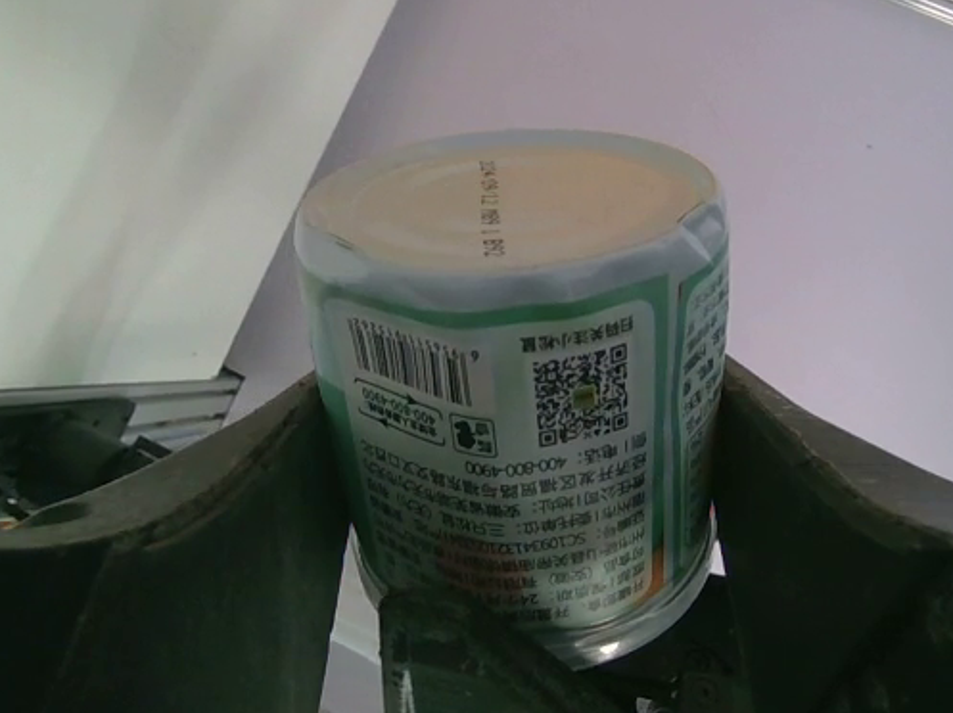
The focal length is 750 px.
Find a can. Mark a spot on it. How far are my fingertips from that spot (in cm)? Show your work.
Where the fingertips would meet: pixel (531, 370), depth ≈ 14.9 cm
Can: pixel (518, 290), depth ≈ 8.8 cm
Ahead = object depth - fingertip depth = 8.8 - 14.9 = -6.1 cm
Right of the fingertips ≈ -0.1 cm
Down from the fingertips ≈ -1.7 cm
Distance = sqrt(ahead^2 + right^2 + down^2) = sqrt((-6.1)^2 + (-0.1)^2 + (-1.7)^2) = 6.3 cm
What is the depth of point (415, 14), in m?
0.89
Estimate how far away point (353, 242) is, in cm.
9.6
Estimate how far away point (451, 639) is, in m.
0.10
